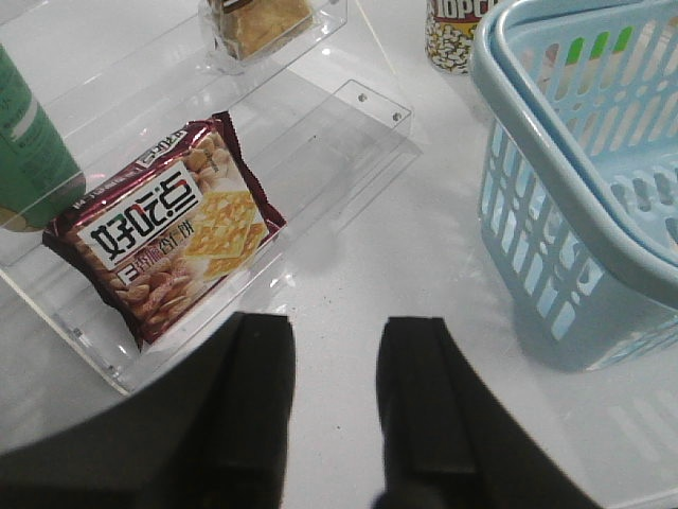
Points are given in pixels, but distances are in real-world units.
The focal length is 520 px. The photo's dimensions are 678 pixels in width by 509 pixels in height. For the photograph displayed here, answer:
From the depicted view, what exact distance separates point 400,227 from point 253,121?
0.663 feet

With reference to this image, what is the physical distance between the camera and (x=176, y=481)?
6.5 centimetres

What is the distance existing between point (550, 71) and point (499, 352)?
209 millimetres

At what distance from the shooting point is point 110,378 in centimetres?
38.7

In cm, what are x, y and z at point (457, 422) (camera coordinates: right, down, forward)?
(1.8, 2.9, 7.9)

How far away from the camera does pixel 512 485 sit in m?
0.066

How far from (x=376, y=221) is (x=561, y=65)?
0.192 metres

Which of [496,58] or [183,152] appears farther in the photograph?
[183,152]

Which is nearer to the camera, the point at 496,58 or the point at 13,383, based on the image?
the point at 496,58

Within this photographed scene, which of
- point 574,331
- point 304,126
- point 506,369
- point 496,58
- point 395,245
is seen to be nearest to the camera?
point 496,58

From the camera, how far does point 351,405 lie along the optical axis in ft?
1.235

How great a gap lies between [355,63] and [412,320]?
0.527 m

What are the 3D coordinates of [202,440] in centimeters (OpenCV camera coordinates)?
(-2.0, 3.0, 7.4)

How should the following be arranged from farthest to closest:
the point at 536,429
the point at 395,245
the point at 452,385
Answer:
1. the point at 395,245
2. the point at 536,429
3. the point at 452,385

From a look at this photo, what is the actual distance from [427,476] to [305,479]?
31.3cm

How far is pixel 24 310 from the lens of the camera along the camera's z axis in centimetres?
43.0

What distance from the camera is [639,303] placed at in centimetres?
26.9

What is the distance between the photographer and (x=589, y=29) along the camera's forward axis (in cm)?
35.5

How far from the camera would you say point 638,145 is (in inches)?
18.56

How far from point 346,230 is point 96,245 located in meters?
0.209

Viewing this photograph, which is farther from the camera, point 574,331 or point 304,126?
point 304,126

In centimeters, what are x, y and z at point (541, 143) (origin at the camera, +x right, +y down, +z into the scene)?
(10.3, -4.4, 26.6)

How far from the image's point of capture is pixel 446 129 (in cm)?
53.0
